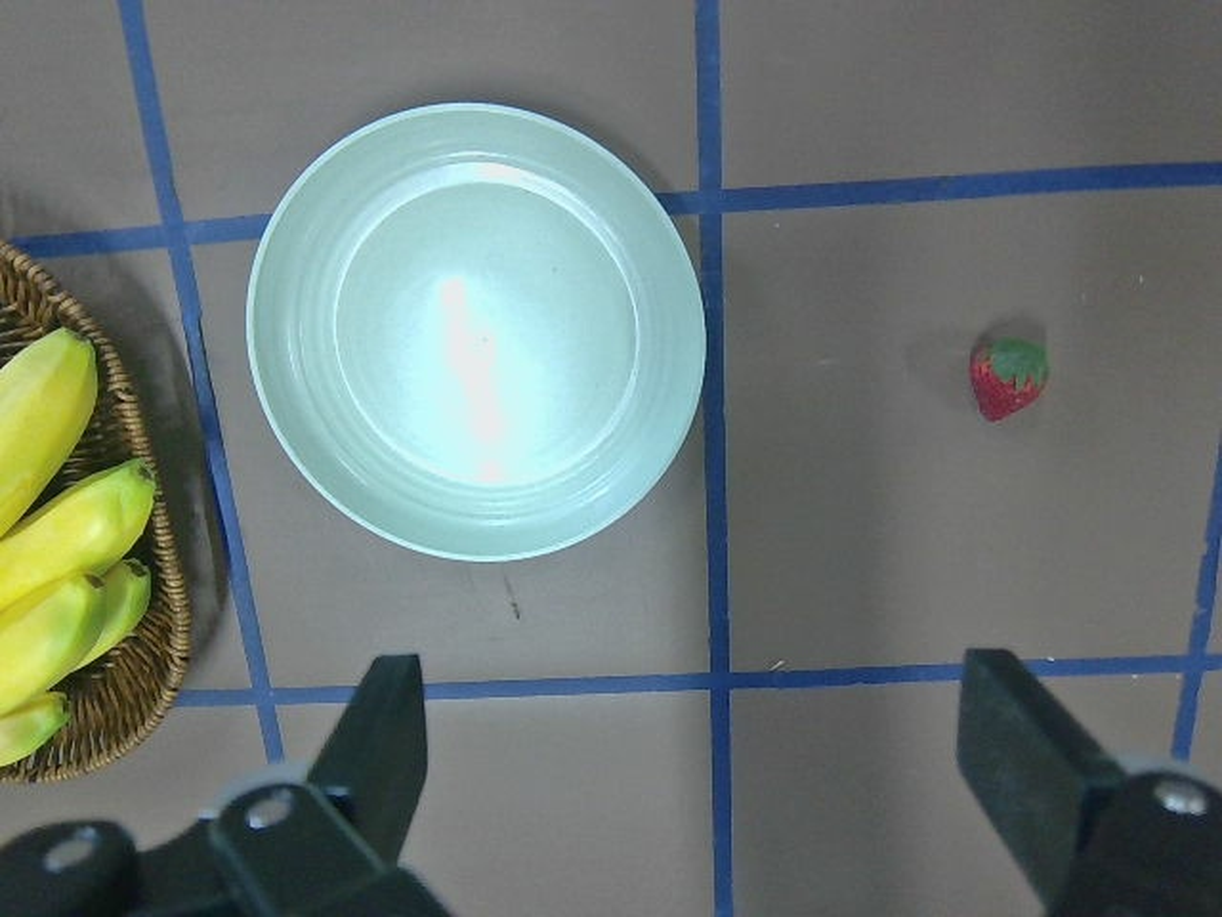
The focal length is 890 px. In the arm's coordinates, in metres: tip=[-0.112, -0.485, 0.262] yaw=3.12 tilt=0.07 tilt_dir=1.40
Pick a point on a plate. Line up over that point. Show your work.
Plate: pixel (478, 316)
Where the gripper would land: (670, 394)
Gap right in the picture ≈ -0.084 m
Gap up in the picture ≈ 0.034 m
Picture right, in the arm's axes = (cos(yaw), sin(yaw)) = (cos(3.12), sin(3.12)) = (-1.000, 0.022)
Picture up, in the arm's axes = (-sin(yaw), cos(yaw)) = (-0.022, -1.000)
Move = gap right · picture right + gap up · picture up = -0.084 · (-1.000, 0.022) + 0.034 · (-0.022, -1.000) = (0.083, -0.036) m
Goal = tip + move = (-0.112, -0.485) + (0.083, -0.036) = (-0.029, -0.521) m
Distance to move = √(0.083² + (-0.036)²) = 0.090 m
Lined up before moving (within 0.02 m)? 0.090 ≥ 0.02, so no
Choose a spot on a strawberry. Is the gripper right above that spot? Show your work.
Strawberry: pixel (1007, 363)
Where the gripper would land: (670, 394)
Gap right in the picture ≈ 0.144 m
Gap up in the picture ≈ 0.012 m
Picture right, in the arm's axes = (cos(yaw), sin(yaw)) = (cos(3.12), sin(3.12)) = (-1.000, 0.022)
Picture up, in the arm's axes = (-sin(yaw), cos(yaw)) = (-0.022, -1.000)
Move = gap right · picture right + gap up · picture up = 0.144 · (-1.000, 0.022) + 0.012 · (-0.022, -1.000) = (-0.144, -0.009) m
Goal = tip + move = (-0.112, -0.485) + (-0.144, -0.009) = (-0.256, -0.494) m
Distance to move = √((-0.144)² + (-0.009)²) = 0.144 m
Lined up (within 0.02 m)? 0.144 ≥ 0.02, so no
